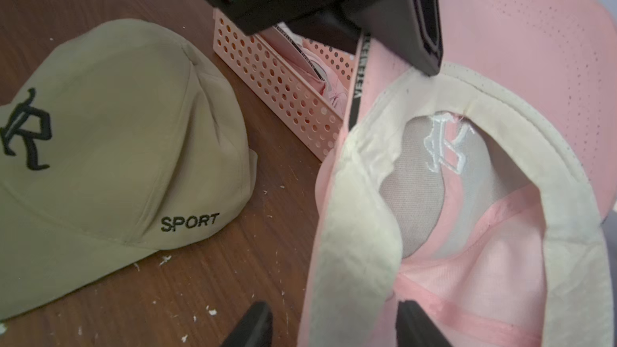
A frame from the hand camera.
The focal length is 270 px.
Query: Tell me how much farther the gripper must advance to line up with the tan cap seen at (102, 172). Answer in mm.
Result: 113 millimetres
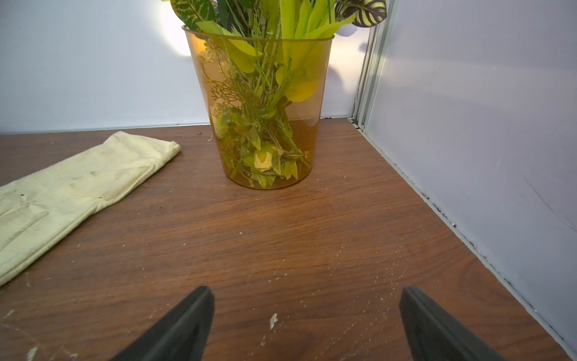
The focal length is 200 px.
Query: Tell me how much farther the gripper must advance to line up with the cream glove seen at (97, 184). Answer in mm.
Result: 163 millimetres
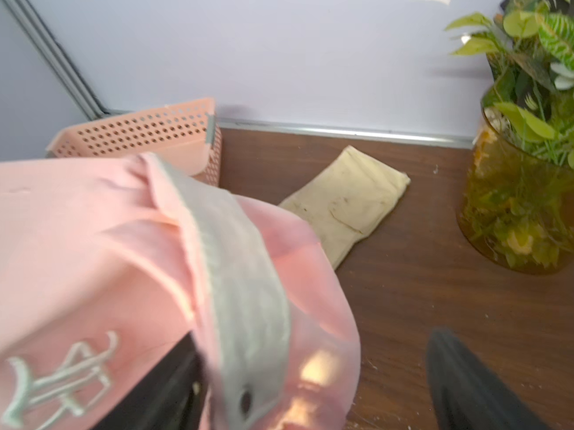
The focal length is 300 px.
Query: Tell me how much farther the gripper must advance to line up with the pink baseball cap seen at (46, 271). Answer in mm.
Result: 34 millimetres
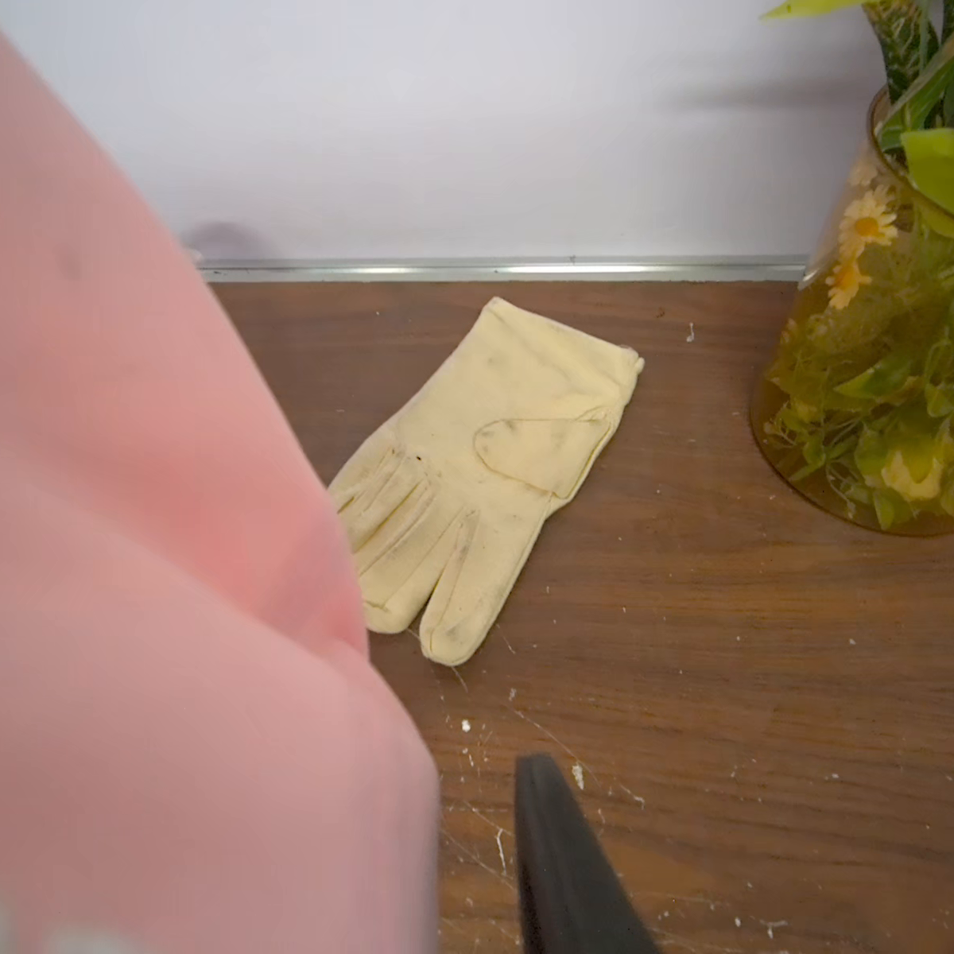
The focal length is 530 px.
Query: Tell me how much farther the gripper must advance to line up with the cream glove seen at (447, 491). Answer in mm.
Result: 235 millimetres
